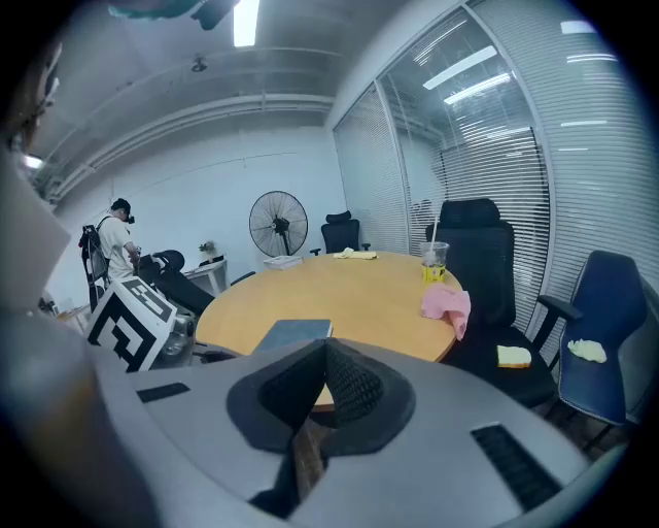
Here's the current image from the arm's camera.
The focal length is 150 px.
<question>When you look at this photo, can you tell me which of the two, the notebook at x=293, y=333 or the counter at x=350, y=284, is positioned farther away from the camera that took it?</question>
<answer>the counter</answer>
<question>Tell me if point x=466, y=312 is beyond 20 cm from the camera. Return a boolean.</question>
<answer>true</answer>
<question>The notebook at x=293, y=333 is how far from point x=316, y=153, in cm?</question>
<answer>257.0 cm</answer>
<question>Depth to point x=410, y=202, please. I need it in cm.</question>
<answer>124.0 cm</answer>
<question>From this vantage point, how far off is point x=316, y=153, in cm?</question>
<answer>212.1 cm</answer>
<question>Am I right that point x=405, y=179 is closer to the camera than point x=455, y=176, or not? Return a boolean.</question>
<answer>false</answer>
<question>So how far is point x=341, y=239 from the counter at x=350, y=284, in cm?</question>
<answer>144.5 cm</answer>
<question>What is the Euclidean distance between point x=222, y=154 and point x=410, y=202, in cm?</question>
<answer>249.6 cm</answer>
